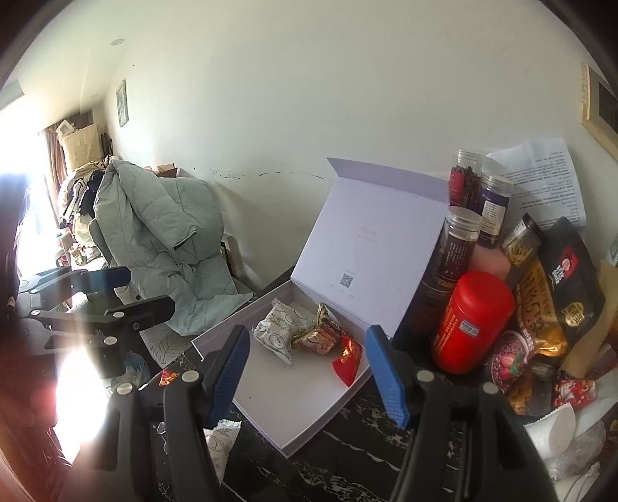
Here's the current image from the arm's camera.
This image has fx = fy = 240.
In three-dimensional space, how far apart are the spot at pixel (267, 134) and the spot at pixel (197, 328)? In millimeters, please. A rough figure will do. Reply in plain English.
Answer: 647 millimeters
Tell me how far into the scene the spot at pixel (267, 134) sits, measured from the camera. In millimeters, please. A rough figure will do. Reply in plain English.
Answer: Depth: 594 millimeters.
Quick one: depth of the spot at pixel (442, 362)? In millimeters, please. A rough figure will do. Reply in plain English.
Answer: 320 millimeters, roughly.
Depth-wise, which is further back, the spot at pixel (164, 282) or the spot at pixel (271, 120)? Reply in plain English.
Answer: The spot at pixel (164, 282) is more distant.
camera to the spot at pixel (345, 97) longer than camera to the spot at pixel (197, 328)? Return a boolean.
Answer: false
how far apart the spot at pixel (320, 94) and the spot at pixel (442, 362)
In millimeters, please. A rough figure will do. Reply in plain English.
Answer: approx 602 millimeters
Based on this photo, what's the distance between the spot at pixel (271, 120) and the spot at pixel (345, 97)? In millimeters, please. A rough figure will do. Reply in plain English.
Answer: Somewhere around 235 millimeters.
